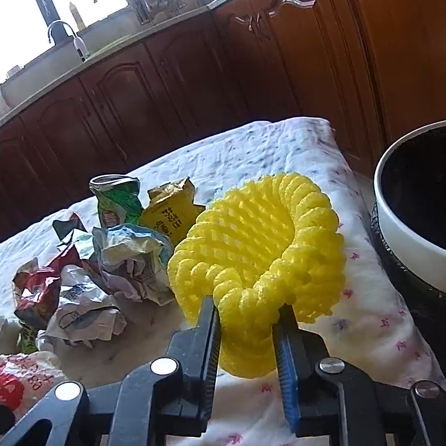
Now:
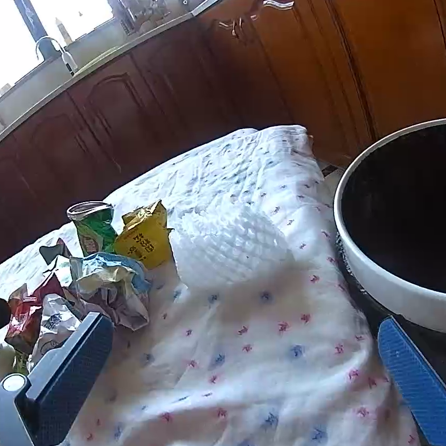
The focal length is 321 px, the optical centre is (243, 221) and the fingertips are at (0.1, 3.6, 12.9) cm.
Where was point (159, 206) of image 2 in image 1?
[188, 182]
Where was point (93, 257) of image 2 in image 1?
[119, 228]
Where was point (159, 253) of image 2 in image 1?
[186, 229]
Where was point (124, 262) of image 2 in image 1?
[153, 234]
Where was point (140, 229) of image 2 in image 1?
[169, 203]
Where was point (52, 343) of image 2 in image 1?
[73, 315]
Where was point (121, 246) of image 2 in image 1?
[148, 219]
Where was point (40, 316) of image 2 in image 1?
[58, 287]
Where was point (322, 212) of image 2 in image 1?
[354, 197]
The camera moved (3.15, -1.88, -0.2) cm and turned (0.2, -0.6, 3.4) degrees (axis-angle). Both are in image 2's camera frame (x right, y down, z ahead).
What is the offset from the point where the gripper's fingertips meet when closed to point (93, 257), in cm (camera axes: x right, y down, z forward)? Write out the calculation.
Match in image 1: (119, 228)
Lens distortion: too large to triangulate
Depth ≈ 25.9 cm
Right of the camera ≈ -13.2 cm
Down from the camera ≈ 3.1 cm
Offset = (right, down, depth) - fingertips = (-13.2, 3.1, 25.9) - (0.1, 3.6, 12.9) = (-13.3, -0.5, 13.0) cm
If I closed now, would that point be between the fingertips? no
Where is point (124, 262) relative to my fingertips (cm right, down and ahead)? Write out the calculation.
Match in image 1: (153, 234)
Lens distortion: too large to triangulate
Depth ≈ 26.2 cm
Right of the camera ≈ -10.3 cm
Down from the camera ≈ 3.5 cm
Offset = (right, down, depth) - fingertips = (-10.3, 3.5, 26.2) - (0.1, 3.6, 12.9) = (-10.4, -0.1, 13.3) cm
If I closed now, would that point be between the fingertips? no
